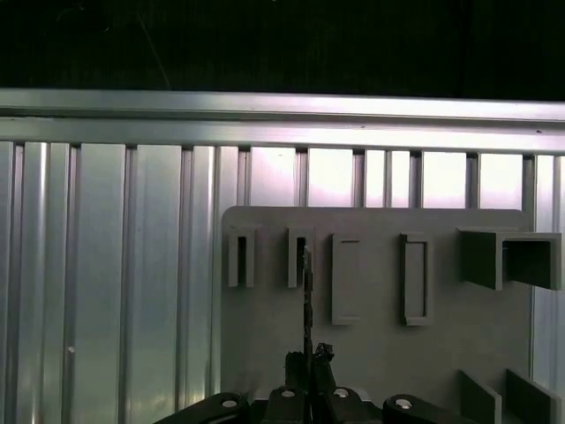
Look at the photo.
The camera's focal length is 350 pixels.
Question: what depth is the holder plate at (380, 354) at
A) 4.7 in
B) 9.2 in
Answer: B

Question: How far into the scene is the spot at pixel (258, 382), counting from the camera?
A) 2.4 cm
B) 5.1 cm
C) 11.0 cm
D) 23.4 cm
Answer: D

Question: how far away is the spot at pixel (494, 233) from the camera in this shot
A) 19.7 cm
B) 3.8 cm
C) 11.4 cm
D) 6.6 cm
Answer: A

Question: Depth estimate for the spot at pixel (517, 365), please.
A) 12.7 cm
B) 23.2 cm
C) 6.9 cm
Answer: B

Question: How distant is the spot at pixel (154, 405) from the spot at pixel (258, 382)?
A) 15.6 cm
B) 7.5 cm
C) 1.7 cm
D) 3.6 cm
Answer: B

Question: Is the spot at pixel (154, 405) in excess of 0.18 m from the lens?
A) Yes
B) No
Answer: A

